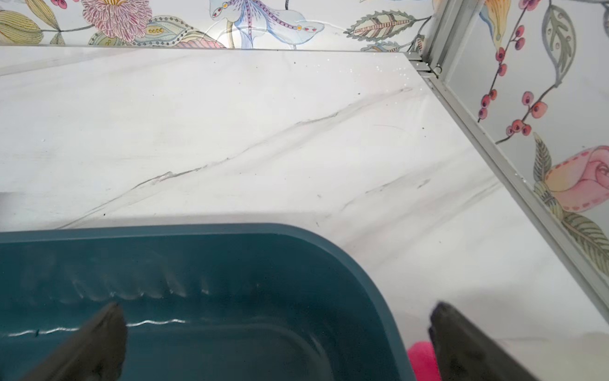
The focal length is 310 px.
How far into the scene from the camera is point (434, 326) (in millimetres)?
105

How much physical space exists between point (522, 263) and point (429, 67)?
31.0cm

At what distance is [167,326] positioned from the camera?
0.18m

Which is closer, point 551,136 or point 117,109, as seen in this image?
point 117,109

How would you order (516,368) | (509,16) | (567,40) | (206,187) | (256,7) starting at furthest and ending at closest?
(256,7)
(509,16)
(567,40)
(206,187)
(516,368)

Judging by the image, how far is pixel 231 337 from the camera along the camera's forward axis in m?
0.18

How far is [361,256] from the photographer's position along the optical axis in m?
0.23

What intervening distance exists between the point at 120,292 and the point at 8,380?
6.1cm

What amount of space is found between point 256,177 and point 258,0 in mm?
283

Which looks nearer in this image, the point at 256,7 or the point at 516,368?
the point at 516,368

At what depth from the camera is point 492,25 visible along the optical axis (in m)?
0.39

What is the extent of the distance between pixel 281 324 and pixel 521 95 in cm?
34.8

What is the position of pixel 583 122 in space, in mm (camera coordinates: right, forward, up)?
(250, 302, 60)

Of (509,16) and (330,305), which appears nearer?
(330,305)

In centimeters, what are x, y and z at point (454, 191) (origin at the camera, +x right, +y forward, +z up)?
(12.4, 27.8, 0.1)

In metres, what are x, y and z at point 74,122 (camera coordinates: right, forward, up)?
(-0.221, 0.274, 0.061)

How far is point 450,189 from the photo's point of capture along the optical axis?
10.94 inches

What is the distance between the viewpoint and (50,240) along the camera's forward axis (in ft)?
0.43

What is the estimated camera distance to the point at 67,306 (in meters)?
0.16

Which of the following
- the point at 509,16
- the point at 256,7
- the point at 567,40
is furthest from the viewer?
the point at 256,7

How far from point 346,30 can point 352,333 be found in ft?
1.37

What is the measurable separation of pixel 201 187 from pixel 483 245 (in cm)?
21.6

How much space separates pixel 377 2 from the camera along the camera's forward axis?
16.92 inches
